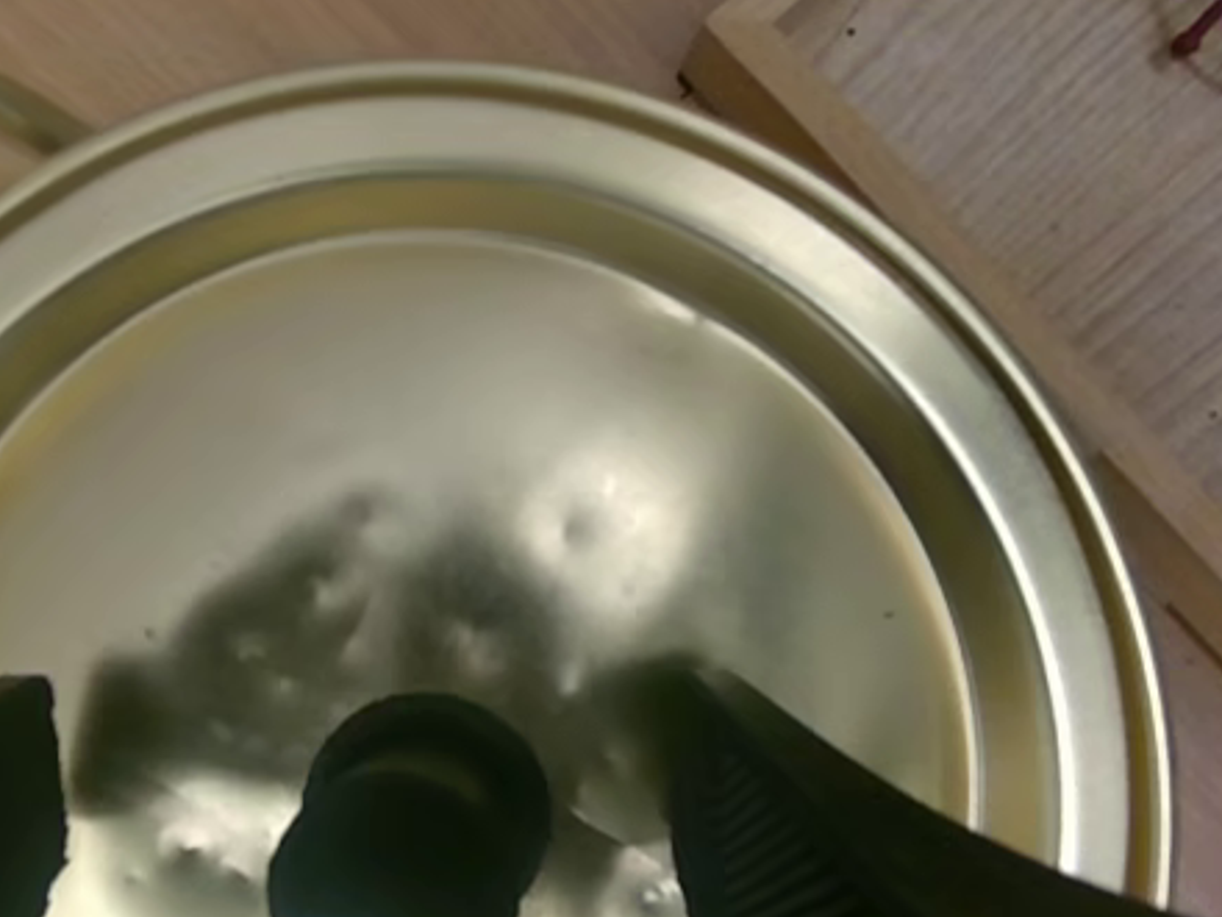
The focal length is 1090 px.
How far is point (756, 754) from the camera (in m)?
0.09
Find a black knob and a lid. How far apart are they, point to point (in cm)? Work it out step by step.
Black knob: at (406, 860), depth ≈ 9.8 cm
Lid: at (487, 451), depth ≈ 12.9 cm
Difference across the image ≈ 3.8 cm
Depth difference = 12.9 − 9.8 = 3.1 cm
Straight-line distance = √(difference across the image² + depth difference²) = √(3.8² + 3.1²) = 4.9 cm
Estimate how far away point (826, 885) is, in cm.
7.6
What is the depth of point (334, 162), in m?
0.13
